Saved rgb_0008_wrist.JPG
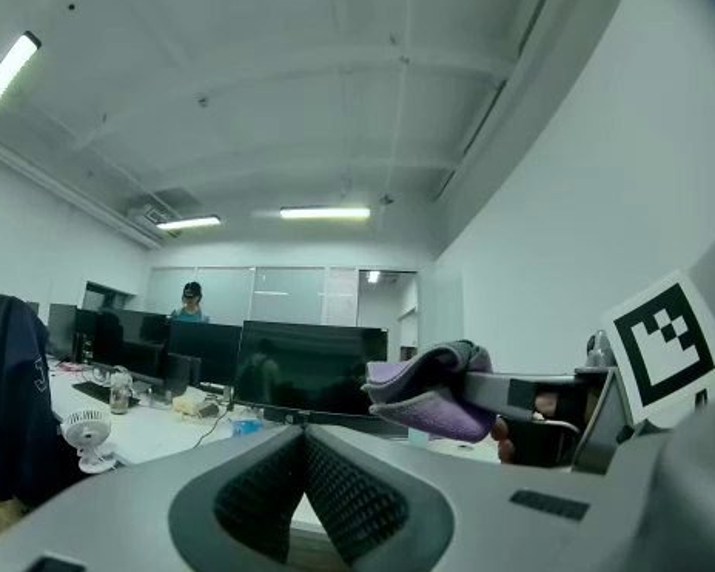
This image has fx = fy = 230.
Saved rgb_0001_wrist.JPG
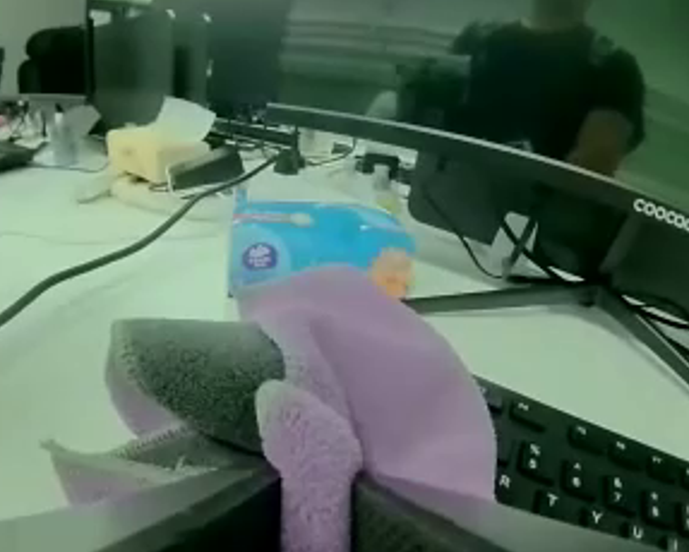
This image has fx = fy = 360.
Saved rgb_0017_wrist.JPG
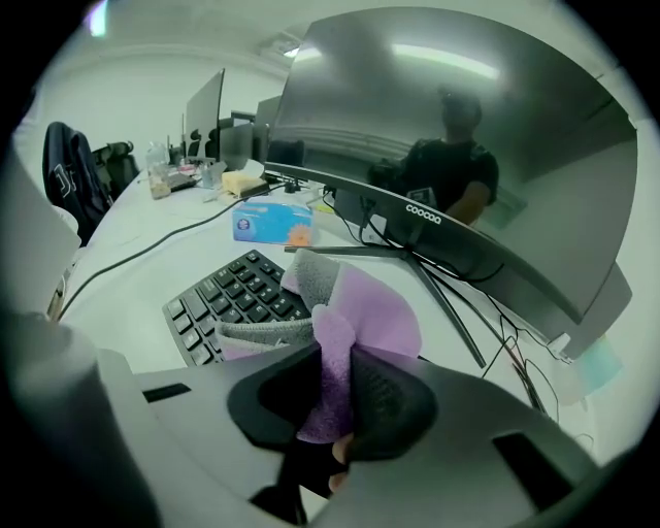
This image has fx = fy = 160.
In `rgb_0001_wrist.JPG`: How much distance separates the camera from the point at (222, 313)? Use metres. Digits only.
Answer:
0.23
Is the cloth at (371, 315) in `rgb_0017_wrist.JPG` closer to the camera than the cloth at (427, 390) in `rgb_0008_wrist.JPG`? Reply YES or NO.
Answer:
YES
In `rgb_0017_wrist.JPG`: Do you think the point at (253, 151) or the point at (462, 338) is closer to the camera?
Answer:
point at (462, 338)
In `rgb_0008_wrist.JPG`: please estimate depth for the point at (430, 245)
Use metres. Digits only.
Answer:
3.95
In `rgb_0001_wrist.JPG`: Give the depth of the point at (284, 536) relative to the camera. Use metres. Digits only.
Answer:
0.09
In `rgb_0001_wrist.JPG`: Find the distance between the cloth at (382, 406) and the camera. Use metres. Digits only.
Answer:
0.11
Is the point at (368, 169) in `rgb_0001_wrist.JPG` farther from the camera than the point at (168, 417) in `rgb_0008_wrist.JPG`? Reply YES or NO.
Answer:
NO
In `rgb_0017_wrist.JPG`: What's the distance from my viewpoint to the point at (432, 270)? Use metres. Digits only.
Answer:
0.29
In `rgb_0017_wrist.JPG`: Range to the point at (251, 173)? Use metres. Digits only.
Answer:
0.47
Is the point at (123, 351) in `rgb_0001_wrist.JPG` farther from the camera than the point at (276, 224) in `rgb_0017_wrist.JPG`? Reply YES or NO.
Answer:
NO
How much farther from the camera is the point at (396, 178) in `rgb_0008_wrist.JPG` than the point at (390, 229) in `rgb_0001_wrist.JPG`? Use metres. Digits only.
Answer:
3.46
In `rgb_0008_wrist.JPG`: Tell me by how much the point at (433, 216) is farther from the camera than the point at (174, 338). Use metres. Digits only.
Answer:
2.86
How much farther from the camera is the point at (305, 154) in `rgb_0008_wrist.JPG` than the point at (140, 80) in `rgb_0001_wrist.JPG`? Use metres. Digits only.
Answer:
2.44
